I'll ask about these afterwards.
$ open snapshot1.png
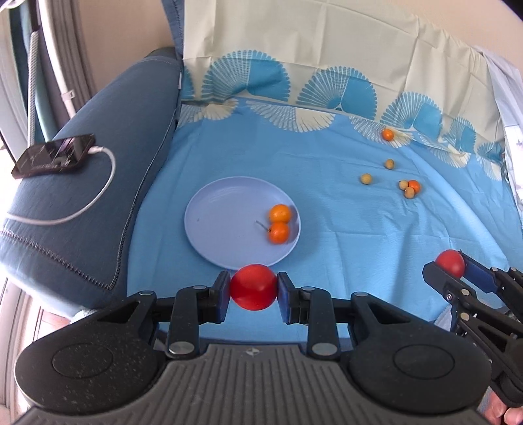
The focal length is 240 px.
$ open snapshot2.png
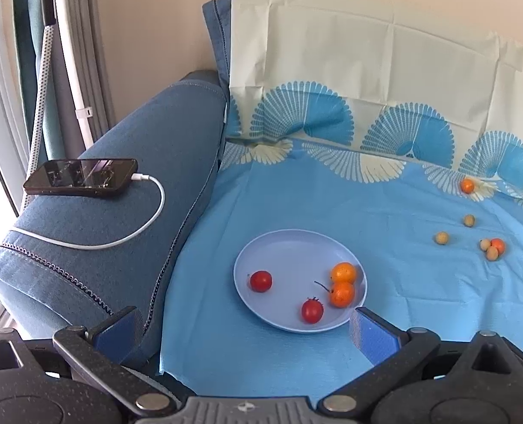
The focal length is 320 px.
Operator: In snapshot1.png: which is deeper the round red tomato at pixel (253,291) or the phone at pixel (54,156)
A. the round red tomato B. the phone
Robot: B
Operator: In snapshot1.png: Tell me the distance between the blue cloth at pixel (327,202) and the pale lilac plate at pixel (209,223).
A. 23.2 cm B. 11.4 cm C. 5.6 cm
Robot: A
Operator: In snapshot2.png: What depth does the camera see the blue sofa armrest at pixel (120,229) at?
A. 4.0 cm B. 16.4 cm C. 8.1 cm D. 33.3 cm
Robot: D
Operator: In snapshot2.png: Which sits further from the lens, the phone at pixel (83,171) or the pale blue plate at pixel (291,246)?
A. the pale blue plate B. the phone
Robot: A
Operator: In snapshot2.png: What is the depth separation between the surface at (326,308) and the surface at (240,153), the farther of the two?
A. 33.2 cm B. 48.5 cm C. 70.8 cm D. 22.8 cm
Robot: A
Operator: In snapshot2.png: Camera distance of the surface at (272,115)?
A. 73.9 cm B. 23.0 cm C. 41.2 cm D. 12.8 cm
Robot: A
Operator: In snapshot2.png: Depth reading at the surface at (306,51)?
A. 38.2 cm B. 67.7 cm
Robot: B
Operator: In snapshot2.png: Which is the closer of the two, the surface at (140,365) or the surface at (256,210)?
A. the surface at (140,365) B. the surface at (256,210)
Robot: A
